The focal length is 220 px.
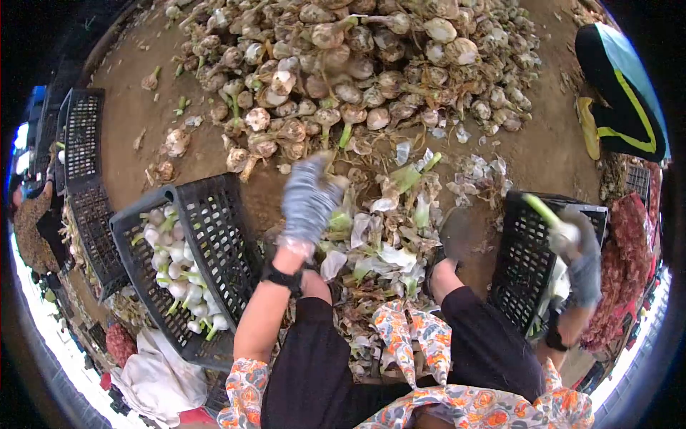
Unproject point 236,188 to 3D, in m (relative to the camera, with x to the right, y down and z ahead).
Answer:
(-0.247, -0.069, 0.467)

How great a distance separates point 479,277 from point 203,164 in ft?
2.750

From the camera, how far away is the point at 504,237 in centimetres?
50.4

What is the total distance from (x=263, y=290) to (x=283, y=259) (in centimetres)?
5.5

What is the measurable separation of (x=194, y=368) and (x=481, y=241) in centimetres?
126.8

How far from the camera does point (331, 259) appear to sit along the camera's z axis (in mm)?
489

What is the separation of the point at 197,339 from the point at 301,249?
1.690 ft

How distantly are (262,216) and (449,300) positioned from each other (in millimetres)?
478

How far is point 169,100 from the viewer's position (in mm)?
436

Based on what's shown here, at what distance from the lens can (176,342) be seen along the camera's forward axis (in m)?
0.413

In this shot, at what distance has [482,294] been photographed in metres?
0.557

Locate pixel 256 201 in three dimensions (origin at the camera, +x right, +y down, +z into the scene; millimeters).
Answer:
(-206, -40, 501)

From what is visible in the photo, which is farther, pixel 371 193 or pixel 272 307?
pixel 371 193

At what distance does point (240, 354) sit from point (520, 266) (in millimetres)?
650

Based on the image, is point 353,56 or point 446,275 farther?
point 446,275

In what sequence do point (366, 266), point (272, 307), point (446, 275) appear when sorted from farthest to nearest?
1. point (366, 266)
2. point (446, 275)
3. point (272, 307)

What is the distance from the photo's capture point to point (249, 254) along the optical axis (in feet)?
1.671

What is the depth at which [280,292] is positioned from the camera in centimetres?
30.4

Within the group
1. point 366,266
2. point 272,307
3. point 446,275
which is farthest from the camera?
point 366,266

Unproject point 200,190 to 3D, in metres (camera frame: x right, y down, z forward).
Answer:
(-0.264, -0.052, 0.345)

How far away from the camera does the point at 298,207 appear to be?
0.299 m

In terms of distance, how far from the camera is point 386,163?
1.597 ft
